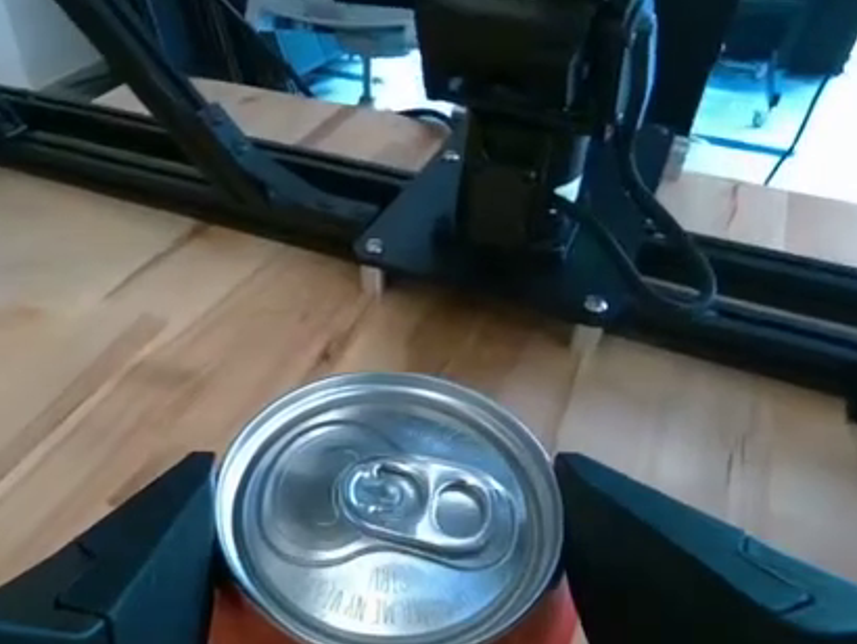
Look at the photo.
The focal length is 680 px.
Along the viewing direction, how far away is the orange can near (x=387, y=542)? It's 94 mm away.
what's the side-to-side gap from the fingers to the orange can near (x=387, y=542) Roughly 4 mm left.
